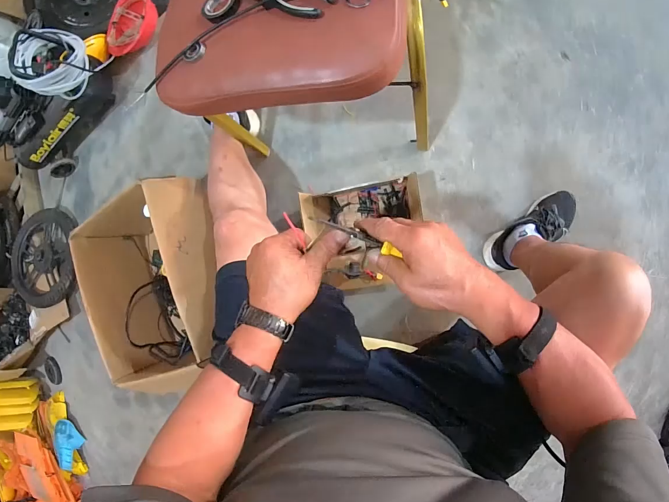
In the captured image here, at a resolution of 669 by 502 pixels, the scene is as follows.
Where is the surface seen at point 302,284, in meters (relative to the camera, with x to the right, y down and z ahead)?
(-0.033, 0.035, 0.367)

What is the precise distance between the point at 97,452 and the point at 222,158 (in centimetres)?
156.7

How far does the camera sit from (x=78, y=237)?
0.758 m

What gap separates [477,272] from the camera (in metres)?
0.329

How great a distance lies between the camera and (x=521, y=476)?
2.537 ft

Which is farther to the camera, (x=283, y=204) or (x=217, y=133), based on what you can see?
(x=283, y=204)

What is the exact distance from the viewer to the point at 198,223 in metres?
0.742

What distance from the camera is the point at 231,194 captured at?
67.0 centimetres

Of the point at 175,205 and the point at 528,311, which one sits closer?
the point at 528,311

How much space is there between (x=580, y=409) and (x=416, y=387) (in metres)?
0.211

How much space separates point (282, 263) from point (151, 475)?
0.253 m

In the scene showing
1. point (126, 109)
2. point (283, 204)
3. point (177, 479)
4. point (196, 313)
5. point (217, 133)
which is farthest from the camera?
point (126, 109)

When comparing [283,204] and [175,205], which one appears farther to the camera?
[283,204]

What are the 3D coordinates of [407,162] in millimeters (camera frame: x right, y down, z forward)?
(171, -209, 818)

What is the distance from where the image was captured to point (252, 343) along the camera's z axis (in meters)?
0.348

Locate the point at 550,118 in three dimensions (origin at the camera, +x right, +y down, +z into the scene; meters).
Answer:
(0.519, -0.329, 0.714)

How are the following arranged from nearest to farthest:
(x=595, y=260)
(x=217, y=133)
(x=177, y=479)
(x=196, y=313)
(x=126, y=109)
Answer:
(x=177, y=479)
(x=595, y=260)
(x=196, y=313)
(x=217, y=133)
(x=126, y=109)

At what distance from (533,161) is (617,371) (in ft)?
2.038

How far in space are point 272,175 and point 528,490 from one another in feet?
3.807

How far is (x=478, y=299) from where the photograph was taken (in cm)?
31.6

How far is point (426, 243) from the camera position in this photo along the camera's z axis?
12.95 inches

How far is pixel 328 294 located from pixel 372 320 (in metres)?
0.286

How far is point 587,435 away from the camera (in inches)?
9.42
